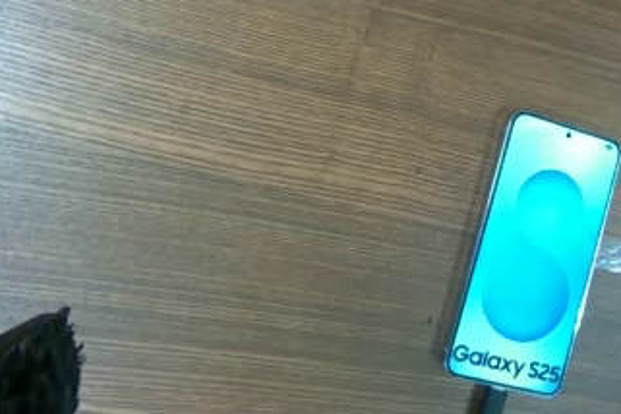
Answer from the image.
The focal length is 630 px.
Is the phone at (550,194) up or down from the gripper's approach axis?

down

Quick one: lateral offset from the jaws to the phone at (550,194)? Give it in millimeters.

right by 92 millimeters

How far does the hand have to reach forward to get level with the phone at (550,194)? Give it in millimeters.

223 millimeters

